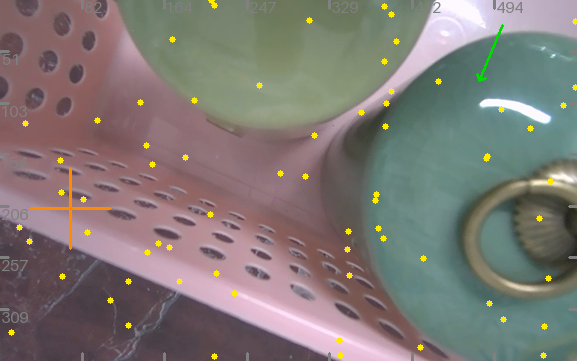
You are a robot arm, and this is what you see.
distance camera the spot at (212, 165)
15.1 centimeters

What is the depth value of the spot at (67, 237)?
7.3 centimeters

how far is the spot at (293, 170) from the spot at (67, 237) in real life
10.1 centimeters

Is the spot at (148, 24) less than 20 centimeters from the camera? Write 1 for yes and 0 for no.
1

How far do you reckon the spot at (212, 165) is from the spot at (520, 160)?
12.5 centimeters

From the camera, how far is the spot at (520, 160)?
6.5 centimeters

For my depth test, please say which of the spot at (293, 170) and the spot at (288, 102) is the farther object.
the spot at (293, 170)

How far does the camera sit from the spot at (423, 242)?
6.8 centimeters

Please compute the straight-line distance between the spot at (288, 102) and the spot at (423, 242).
4.3 centimeters

